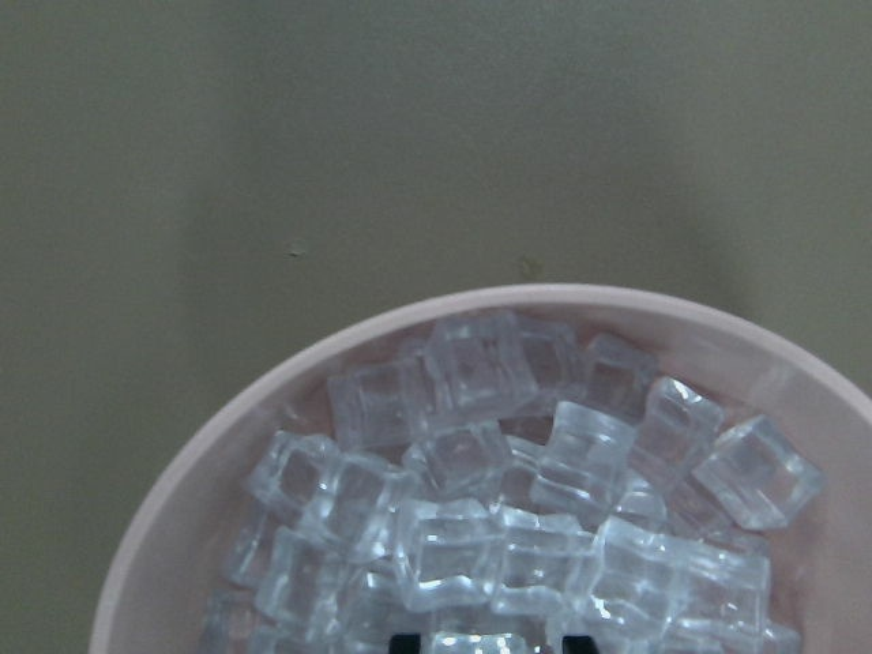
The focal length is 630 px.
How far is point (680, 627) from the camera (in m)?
0.180
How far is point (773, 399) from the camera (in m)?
0.158
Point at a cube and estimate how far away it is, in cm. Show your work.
Pixel: (760, 480)
Edge pixels: (721, 437), (796, 514)
Size in the image = √((796 − 721)² + (514 − 437)²) = 107 px
Actual size ≈ 3.0 cm
Depth = focal length × actual size / size in the image = 630 × 3.0 / 107 = 17.7 cm
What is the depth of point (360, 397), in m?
0.175
